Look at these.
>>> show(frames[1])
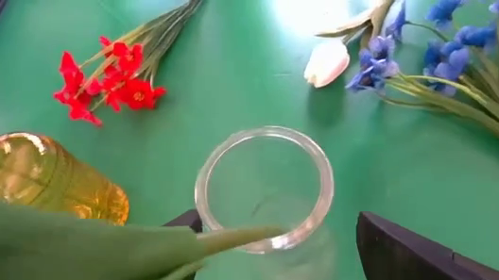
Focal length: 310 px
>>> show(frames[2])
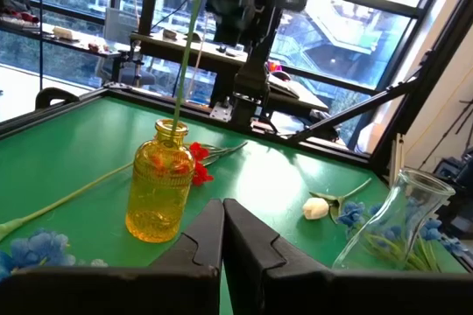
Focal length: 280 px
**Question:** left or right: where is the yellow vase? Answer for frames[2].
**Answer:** left

